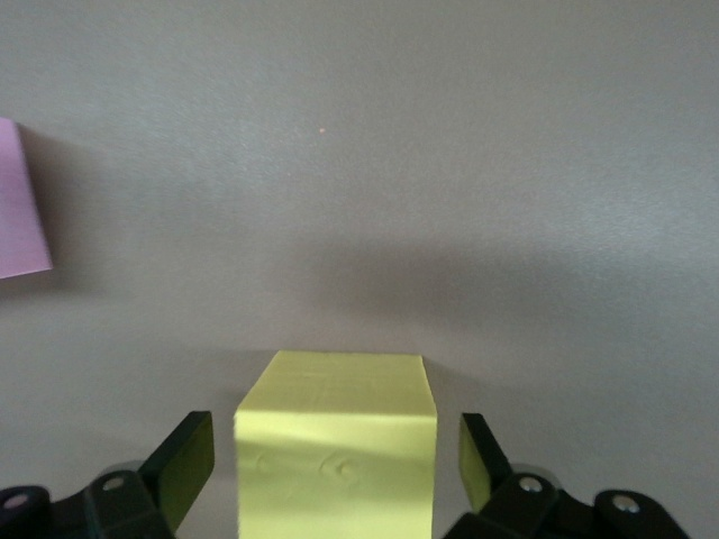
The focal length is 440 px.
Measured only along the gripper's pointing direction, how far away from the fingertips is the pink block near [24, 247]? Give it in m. 0.016 metres forward.
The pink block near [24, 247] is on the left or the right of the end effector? My answer: left.
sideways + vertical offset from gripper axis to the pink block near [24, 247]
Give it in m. Go 0.126 metres left and 0.072 metres up.
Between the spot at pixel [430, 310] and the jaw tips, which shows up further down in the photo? In the photo, the jaw tips appear further down.
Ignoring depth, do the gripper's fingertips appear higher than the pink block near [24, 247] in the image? No.
